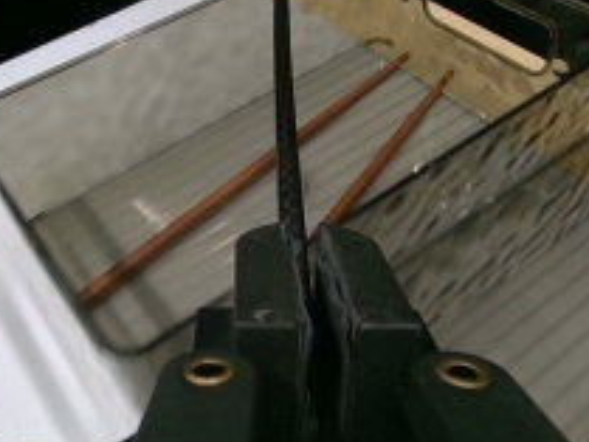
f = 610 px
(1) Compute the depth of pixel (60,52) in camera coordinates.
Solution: 416 mm
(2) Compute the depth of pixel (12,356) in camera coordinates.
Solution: 264 mm
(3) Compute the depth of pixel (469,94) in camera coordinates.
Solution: 365 mm
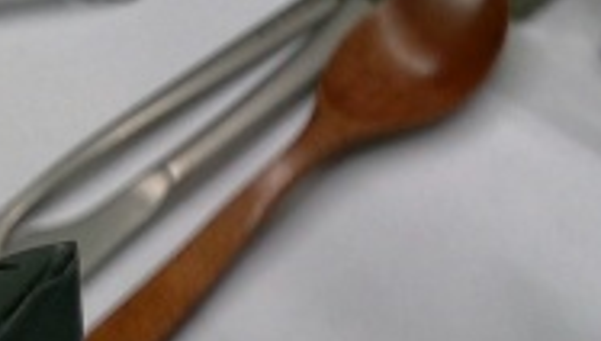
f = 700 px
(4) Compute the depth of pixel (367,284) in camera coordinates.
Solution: 156 mm
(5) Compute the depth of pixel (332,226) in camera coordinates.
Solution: 168 mm
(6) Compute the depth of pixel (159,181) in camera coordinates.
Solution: 174 mm
